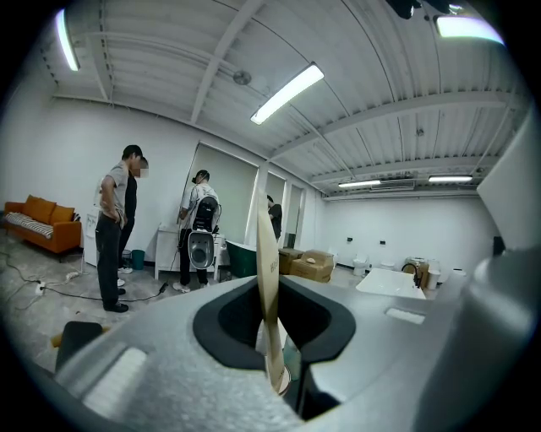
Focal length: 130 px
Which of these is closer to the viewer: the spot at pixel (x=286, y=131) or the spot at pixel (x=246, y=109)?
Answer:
The spot at pixel (x=246, y=109)
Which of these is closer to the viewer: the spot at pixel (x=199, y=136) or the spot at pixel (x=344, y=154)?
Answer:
The spot at pixel (x=199, y=136)
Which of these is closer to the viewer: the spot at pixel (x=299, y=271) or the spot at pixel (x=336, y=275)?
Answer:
The spot at pixel (x=299, y=271)
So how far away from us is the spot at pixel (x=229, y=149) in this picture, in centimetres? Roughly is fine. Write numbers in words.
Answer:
Two hundred seventy centimetres
